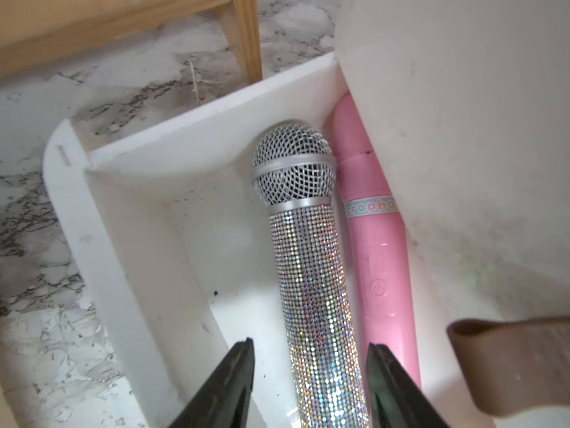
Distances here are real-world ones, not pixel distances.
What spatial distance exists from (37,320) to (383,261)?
0.698 feet

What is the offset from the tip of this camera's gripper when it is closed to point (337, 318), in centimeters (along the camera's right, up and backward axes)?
(1.8, 0.0, -3.1)

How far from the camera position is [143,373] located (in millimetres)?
94

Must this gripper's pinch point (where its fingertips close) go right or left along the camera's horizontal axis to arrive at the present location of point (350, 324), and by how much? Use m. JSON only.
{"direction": "right", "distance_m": 0.027}

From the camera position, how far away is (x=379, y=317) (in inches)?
5.33

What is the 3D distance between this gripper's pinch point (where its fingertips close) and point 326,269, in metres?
0.042

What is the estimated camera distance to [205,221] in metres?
0.174

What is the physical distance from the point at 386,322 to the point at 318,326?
0.142 ft

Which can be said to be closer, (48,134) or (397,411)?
(397,411)

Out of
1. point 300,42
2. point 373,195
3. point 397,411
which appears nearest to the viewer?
point 397,411

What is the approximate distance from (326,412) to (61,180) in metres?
0.151

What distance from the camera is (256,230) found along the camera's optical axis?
0.176m

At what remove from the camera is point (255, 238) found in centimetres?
17.5

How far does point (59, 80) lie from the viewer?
0.180 m

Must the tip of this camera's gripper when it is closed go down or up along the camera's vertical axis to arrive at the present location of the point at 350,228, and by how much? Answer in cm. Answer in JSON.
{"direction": "up", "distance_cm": 4.3}

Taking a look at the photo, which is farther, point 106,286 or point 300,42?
point 300,42

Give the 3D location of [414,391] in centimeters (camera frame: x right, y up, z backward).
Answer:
(3.7, -4.7, -6.3)

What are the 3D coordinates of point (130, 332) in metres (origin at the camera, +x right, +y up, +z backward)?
(-0.057, -0.042, -0.095)

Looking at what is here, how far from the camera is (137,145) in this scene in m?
0.107

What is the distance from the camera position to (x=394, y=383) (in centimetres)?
6.6

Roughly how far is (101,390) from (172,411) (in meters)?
0.104

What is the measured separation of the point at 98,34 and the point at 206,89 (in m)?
0.077

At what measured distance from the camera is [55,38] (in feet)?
0.357

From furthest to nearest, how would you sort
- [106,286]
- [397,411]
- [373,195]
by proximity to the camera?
1. [373,195]
2. [106,286]
3. [397,411]

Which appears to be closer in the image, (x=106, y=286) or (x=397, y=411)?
(x=397, y=411)

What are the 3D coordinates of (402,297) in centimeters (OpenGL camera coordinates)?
(7.0, -4.6, -13.4)

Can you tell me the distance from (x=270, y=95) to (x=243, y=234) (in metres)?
0.092
